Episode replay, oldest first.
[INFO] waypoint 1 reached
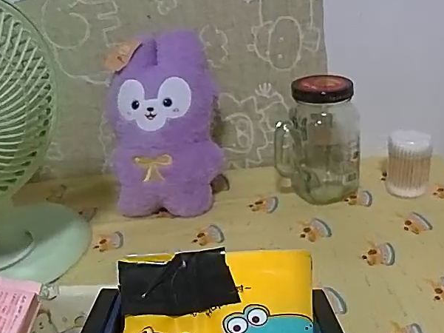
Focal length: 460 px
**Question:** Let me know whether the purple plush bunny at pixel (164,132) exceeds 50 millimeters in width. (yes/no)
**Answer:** yes

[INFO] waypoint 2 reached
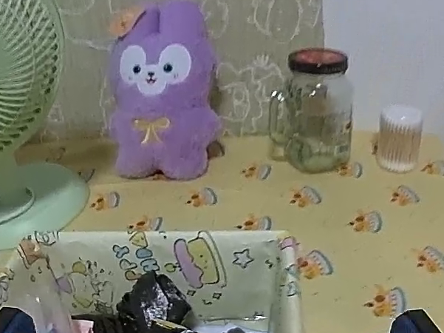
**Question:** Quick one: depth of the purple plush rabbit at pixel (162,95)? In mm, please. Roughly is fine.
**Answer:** 528 millimeters

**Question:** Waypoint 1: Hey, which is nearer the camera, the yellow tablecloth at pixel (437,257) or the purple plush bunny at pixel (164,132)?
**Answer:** the yellow tablecloth

